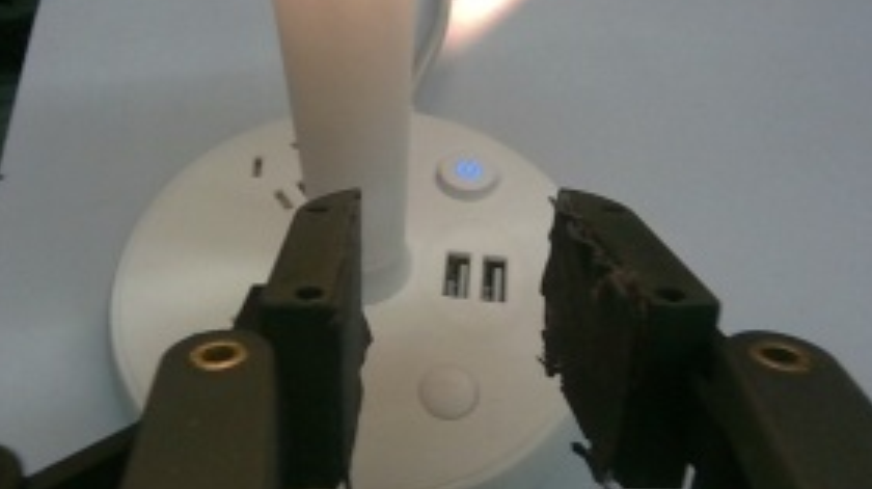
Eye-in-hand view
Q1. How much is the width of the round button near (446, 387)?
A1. 0.012 m

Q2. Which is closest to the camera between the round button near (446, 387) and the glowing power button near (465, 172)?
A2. The round button

